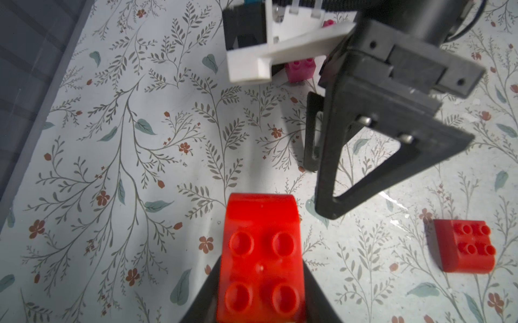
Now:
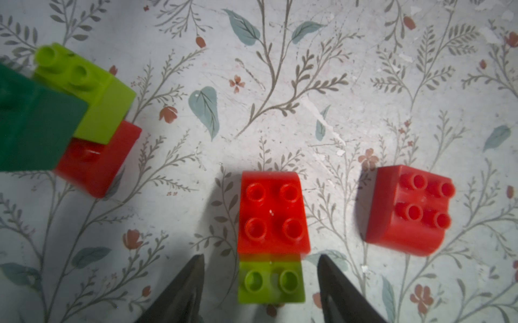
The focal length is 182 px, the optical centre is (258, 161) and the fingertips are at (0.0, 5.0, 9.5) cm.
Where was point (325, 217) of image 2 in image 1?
[412, 261]
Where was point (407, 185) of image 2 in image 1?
[460, 232]
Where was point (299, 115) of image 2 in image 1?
[374, 199]
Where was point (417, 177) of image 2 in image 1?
[464, 227]
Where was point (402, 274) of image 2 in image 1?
[477, 288]
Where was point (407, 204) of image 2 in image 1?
[465, 244]
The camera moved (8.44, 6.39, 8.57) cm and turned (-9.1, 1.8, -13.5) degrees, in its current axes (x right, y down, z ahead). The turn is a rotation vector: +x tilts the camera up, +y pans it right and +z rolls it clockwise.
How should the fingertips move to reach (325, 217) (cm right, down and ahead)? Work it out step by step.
In image 1: (412, 261)
Lens distortion: small, but non-square pixels can throw off triangulation
Depth ≈ 11.9 cm
Right of the camera ≈ 4.4 cm
Down from the camera ≈ 3.5 cm
Offset = (right, down, depth) − fingertips = (4.4, 3.5, 11.9) − (0.0, 5.0, 9.5) = (4.4, -1.5, 2.4) cm
Between the fingers? no
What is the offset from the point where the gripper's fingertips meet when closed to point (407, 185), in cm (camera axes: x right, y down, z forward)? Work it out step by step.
In image 1: (460, 232)
Lens distortion: small, but non-square pixels can throw off triangulation
Depth ≈ 10.1 cm
Right of the camera = (x − centre x) × depth / focal length = (407 − 258) × 10.1 / 182 = 8.3 cm
Down from the camera = (y − centre y) × depth / focal length = (185 − 161) × 10.1 / 182 = 1.3 cm
Offset = (right, down, depth) − fingertips = (8.3, 1.3, 10.1) − (0.0, 5.0, 9.5) = (8.3, -3.7, 0.6) cm
Between the fingers? no
